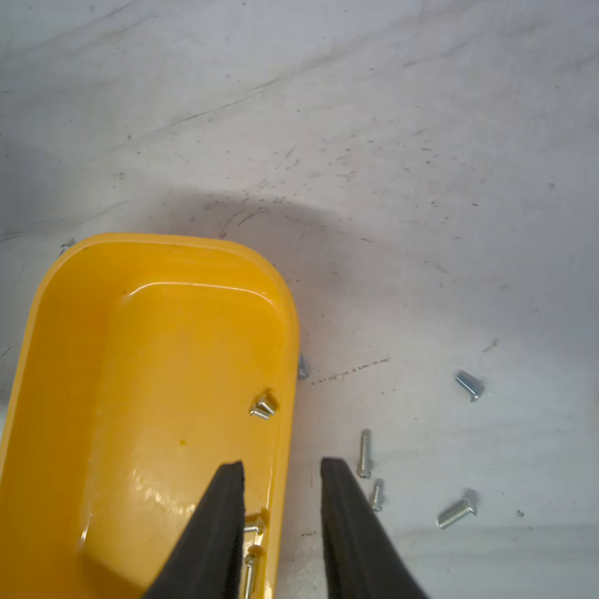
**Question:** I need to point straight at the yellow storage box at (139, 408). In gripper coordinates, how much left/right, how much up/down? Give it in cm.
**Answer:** Left 10.5 cm; down 10.3 cm.

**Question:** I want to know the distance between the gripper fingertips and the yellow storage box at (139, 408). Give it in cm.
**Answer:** Roughly 19.5 cm.

